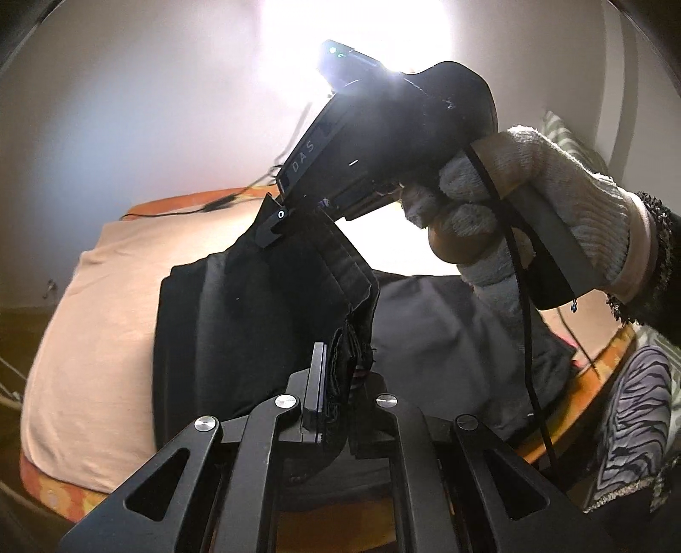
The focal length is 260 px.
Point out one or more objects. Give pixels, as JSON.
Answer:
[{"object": "peach sheet", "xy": [98, 340]}]

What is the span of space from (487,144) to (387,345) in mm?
184

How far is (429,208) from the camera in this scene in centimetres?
10.9

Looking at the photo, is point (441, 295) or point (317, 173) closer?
point (317, 173)

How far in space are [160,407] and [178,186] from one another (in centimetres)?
47.5

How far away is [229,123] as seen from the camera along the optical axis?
1.379 ft

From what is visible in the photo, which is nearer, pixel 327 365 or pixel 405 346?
pixel 327 365

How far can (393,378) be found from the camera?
8.07 inches

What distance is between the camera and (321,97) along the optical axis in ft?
1.389

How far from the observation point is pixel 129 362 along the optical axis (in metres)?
0.188

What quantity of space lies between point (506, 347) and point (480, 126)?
0.229 metres

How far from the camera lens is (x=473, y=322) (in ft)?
0.822

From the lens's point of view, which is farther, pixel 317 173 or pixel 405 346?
pixel 405 346

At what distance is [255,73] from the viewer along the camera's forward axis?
36.4cm

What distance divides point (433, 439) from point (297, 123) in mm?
547

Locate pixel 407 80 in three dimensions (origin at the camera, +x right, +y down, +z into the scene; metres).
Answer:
(0.033, -0.095, 0.092)

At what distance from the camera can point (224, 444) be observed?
0.202ft

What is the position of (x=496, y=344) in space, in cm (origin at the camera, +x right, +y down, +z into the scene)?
(16.6, 6.2, 23.2)
